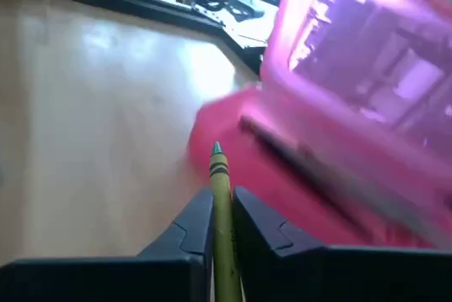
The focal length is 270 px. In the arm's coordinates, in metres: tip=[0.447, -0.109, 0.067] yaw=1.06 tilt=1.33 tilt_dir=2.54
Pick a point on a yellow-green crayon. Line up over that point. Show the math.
Yellow-green crayon: pixel (220, 209)
Spot straight below the gripper: (220, 199)
Offset right in the picture ≈ -0.004 m
Offset up in the picture ≈ -0.014 m
Picture right, in the arm's axes = (cos(yaw), sin(yaw)) = (cos(1.06), sin(1.06)) = (0.489, 0.872)
Picture up, in the arm's axes = (-sin(yaw), cos(yaw)) = (-0.872, 0.489)
Move = offset right × picture right + offset up × picture up = -0.004 × (0.489, 0.872) + (-0.014) × (-0.872, 0.489) = (0.010, -0.010) m
Goal = tip + move = (0.447, -0.109) + (0.010, -0.010) = (0.457, -0.119) m
Length of the move = √(0.010² + (-0.010)²) = 0.014 m
Lined up before moving (within 0.02 m)? 0.014 < 0.02, so yes
